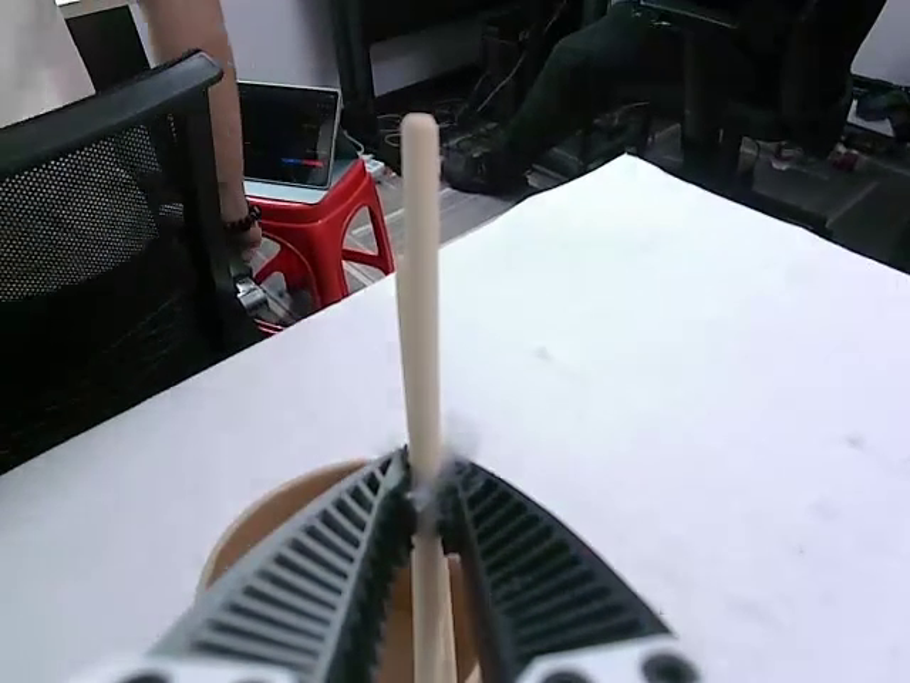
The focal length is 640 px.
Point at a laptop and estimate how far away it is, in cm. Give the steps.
Location: (292, 135)
Opposite edges: (290, 86), (290, 187)
Apparent size = 187 - 86 = 101 px
Actual size ~ 19.3 cm
Distance = focal length * actual size / apparent size = 640 * 19.3 / 101 = 122.3 cm
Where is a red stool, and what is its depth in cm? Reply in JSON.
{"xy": [320, 235], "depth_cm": 125.2}
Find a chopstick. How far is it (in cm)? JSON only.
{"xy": [420, 285], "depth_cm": 12.4}
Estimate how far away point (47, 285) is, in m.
0.51
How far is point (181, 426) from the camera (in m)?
0.45
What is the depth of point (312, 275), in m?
1.33
